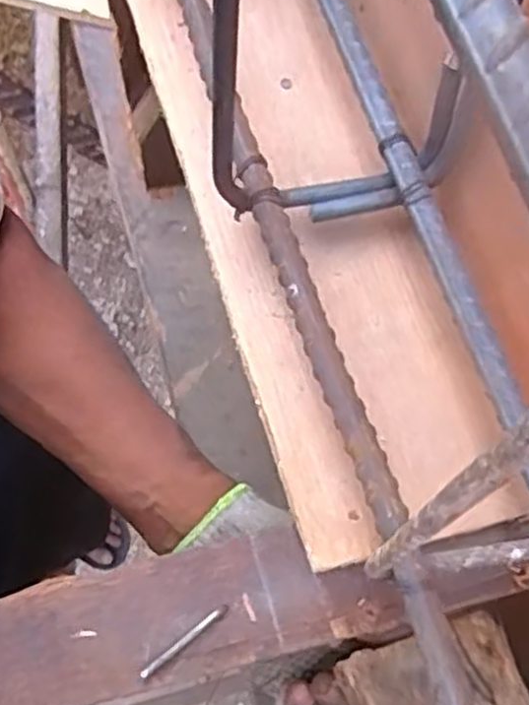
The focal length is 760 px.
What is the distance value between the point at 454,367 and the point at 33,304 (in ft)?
0.759

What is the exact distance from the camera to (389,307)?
326 mm

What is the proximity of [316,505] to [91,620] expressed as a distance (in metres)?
0.100

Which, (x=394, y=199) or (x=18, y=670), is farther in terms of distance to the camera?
(x=394, y=199)

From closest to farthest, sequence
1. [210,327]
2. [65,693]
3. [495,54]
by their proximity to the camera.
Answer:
[495,54], [65,693], [210,327]

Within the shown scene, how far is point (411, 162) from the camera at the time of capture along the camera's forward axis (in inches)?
12.17

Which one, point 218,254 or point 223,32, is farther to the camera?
point 218,254

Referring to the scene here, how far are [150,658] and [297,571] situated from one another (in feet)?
0.221

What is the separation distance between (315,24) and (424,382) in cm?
18.1

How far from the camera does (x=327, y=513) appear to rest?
0.292 m

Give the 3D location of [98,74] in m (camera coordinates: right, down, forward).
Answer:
(-0.146, -0.241, 0.676)

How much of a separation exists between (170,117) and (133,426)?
165 millimetres

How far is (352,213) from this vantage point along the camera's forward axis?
326 mm

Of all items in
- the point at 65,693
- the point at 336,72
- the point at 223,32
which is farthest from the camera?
the point at 336,72

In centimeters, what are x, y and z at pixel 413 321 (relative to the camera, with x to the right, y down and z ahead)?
(6.2, -1.2, 32.5)

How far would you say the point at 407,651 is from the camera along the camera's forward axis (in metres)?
0.348

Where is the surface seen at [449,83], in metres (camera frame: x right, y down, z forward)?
(0.064, -0.093, 0.278)

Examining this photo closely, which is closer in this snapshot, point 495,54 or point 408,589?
point 495,54

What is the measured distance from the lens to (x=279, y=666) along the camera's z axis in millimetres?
404

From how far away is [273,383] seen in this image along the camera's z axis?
1.016 ft

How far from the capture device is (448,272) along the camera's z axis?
0.966 ft

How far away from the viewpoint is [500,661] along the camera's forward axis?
33.9cm

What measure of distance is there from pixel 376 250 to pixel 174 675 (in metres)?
0.195
